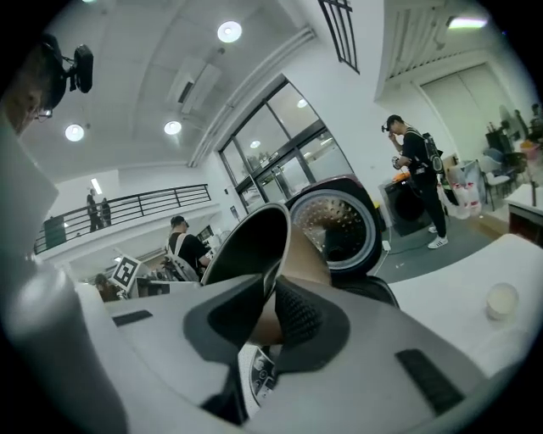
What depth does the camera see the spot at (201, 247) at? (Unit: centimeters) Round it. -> 121 cm or so.
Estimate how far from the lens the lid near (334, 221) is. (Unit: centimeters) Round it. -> Depth: 30 cm.
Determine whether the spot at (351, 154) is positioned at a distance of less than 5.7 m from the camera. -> Yes.
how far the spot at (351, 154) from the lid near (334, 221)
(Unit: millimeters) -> Estimated: 2834 mm.
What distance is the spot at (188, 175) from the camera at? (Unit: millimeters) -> Somewhere near 4655 mm.
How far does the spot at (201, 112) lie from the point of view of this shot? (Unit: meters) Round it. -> 3.34 m.
